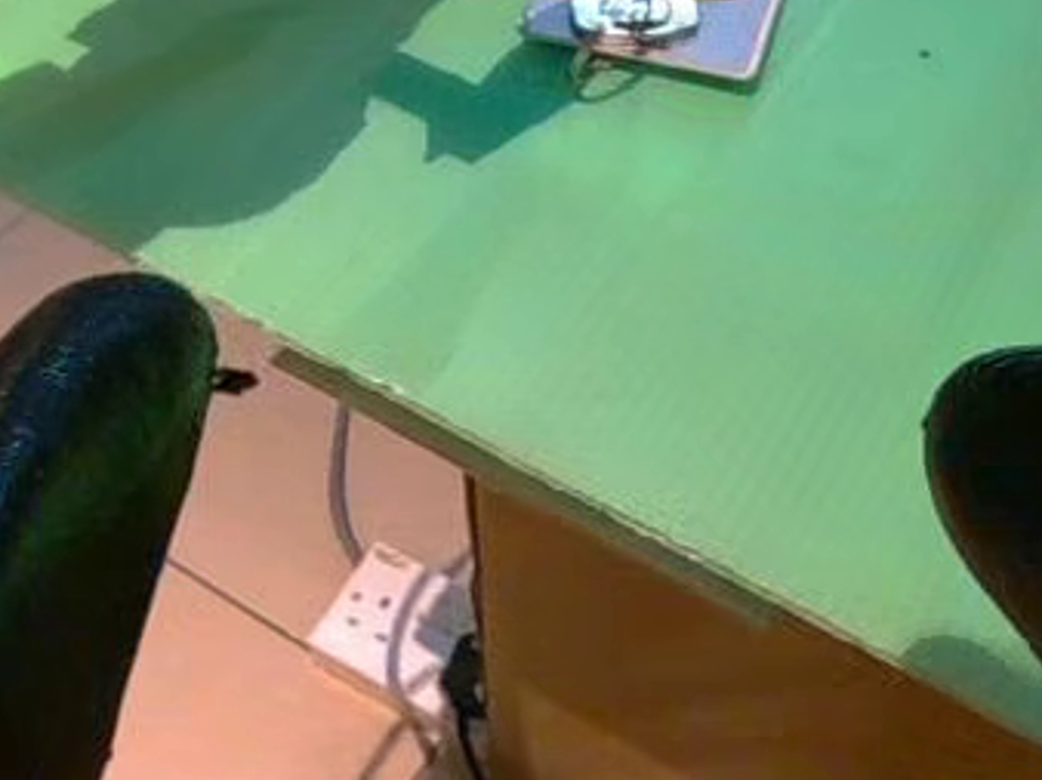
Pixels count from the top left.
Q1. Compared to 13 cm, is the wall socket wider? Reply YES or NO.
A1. NO.

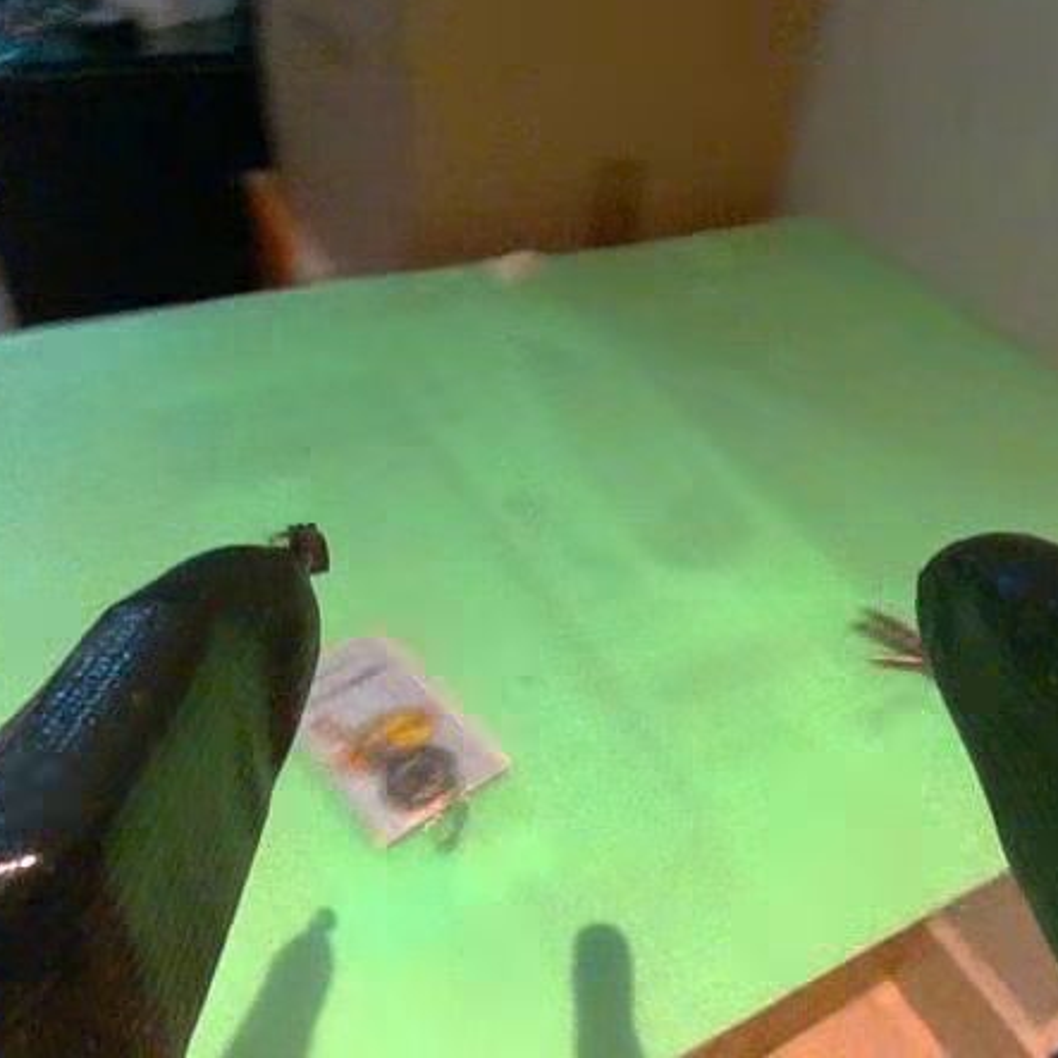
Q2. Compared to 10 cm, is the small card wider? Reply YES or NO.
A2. NO.

